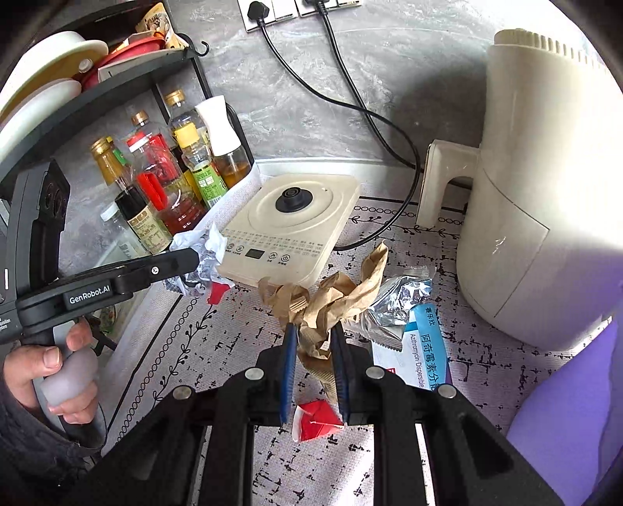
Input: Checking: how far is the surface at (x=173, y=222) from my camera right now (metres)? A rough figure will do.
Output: 0.33
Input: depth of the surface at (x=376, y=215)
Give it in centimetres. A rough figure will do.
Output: 33
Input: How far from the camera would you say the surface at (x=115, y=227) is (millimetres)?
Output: 337
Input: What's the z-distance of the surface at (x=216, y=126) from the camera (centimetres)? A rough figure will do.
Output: 32
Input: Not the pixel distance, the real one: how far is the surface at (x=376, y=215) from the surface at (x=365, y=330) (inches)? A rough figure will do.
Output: 8
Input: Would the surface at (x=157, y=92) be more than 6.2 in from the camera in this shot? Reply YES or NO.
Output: YES
